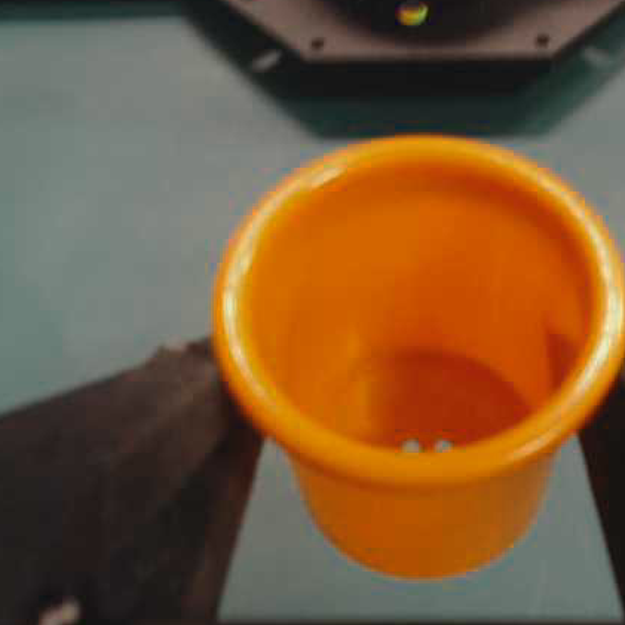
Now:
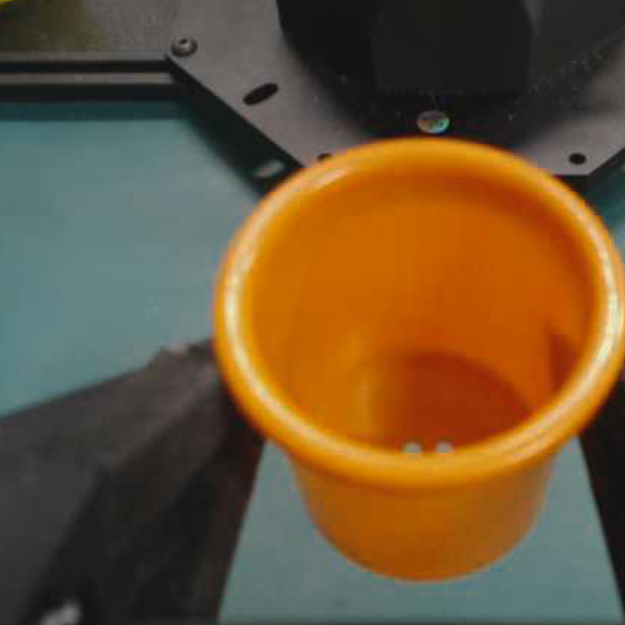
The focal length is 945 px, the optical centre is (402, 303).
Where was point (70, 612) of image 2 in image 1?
on the gripper
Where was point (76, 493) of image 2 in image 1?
on the gripper
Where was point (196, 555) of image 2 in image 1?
on the gripper
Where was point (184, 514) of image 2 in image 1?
on the gripper
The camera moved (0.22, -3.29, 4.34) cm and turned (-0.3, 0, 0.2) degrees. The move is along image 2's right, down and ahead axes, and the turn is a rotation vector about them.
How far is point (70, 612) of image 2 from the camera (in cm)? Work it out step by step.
In image 1: it moves with the camera, so can't triangulate
Depth by eye ≈ 9.8 cm
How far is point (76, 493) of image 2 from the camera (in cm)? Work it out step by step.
In image 1: it moves with the camera, so can't triangulate
Depth by eye ≈ 9.7 cm
